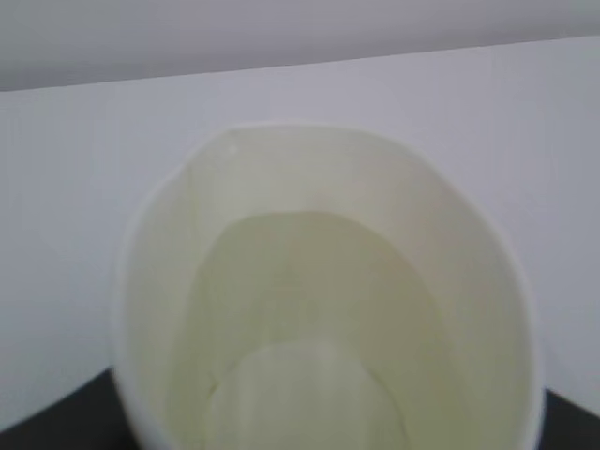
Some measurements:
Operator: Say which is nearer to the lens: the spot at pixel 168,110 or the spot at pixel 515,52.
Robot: the spot at pixel 168,110
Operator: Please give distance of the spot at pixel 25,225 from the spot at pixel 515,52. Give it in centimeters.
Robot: 31.4cm
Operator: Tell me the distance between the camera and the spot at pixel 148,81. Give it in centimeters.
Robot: 30.7cm
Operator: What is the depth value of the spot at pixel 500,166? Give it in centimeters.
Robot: 22.5cm
